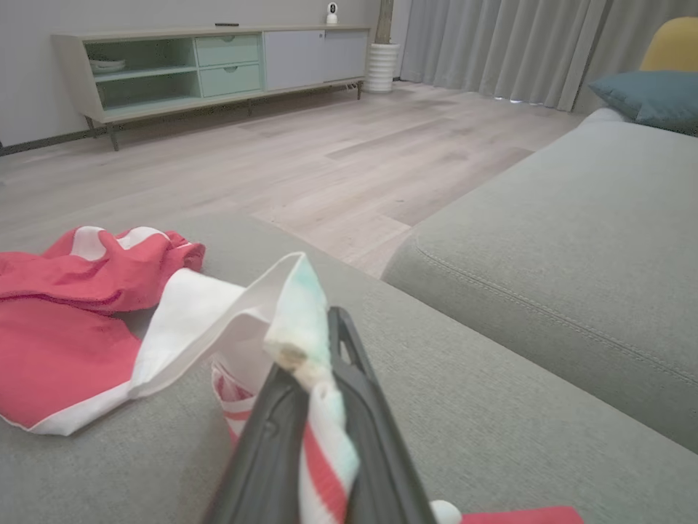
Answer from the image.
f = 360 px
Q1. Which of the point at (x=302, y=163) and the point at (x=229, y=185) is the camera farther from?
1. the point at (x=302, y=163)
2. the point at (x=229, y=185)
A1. 1

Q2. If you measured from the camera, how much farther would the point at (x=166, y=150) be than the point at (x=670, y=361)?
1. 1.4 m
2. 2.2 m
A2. 1

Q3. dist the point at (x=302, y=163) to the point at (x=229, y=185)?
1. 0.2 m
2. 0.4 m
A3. 2

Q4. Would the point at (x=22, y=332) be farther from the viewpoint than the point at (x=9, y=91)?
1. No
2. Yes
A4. 1

